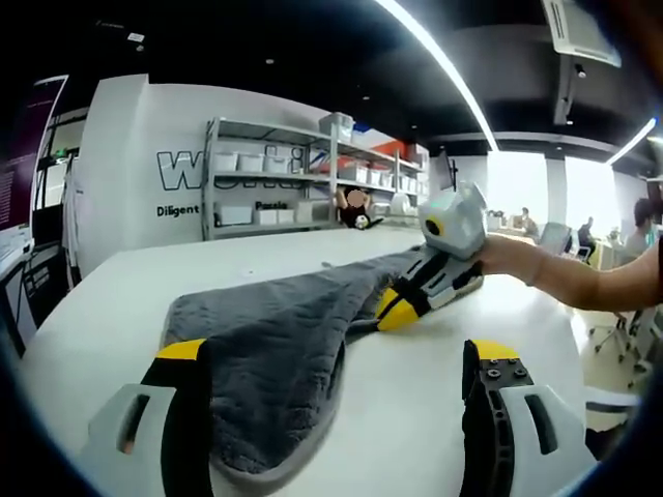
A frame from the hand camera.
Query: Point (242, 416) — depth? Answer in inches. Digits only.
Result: 4.3
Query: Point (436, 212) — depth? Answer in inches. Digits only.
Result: 8.8
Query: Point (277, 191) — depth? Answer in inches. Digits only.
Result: 113.2
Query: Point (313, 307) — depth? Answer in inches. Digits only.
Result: 9.5
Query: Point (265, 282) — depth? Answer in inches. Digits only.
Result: 15.6
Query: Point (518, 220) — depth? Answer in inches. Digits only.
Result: 111.6
